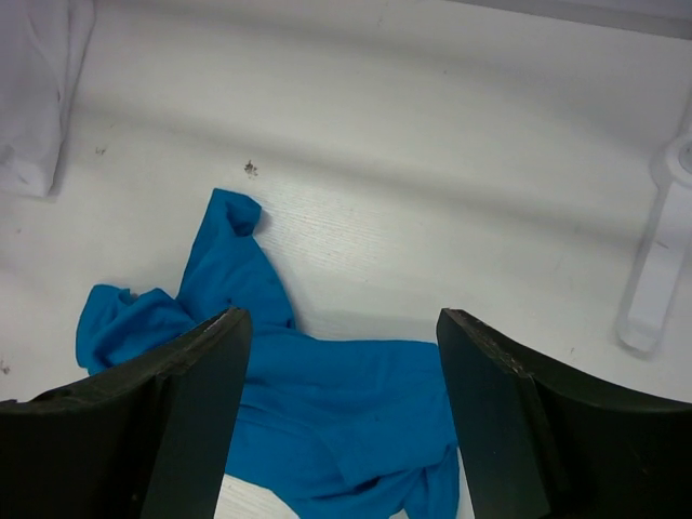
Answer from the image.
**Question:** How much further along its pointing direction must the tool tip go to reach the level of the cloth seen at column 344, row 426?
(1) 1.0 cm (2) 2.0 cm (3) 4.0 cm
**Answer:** 3

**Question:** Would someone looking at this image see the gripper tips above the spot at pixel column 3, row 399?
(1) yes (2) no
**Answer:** 1

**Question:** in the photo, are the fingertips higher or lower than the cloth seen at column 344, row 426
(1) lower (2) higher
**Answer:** 2

